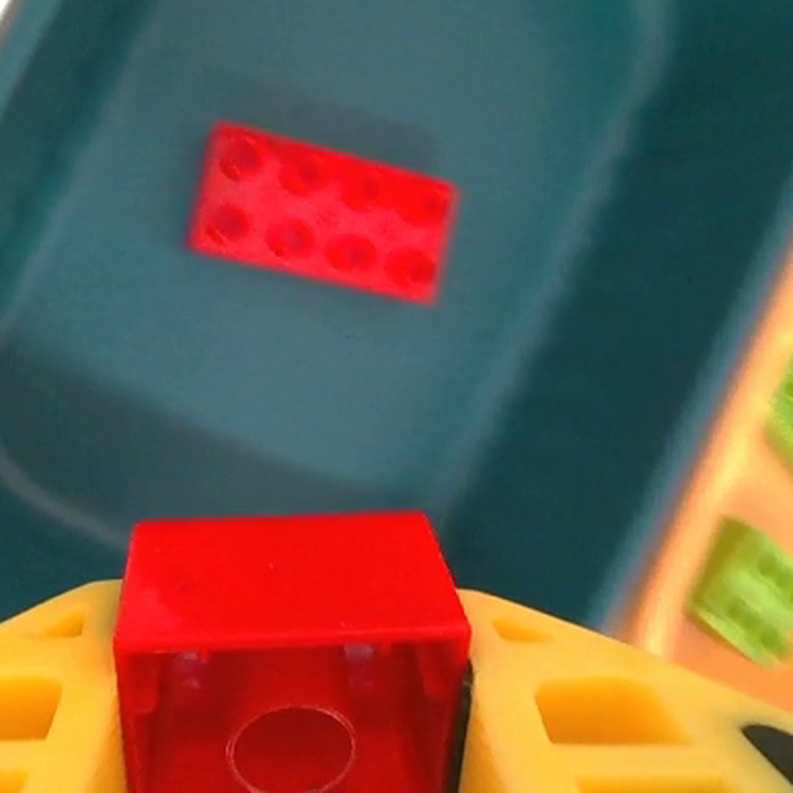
<question>In this gripper camera view, is the oblong red brick at (x=323, y=214) narrow enough to fit between fingers that open to 0.07 m?</question>
<answer>yes</answer>
<question>To bring the oblong red brick at (x=323, y=214) to the teal tub at (x=559, y=87), is the motion to the right or to the left in the image?</question>
<answer>right</answer>
<question>Which direction on screen, down or up, brings the oblong red brick at (x=323, y=214) to the teal tub at (x=559, y=87)?</question>
<answer>up</answer>
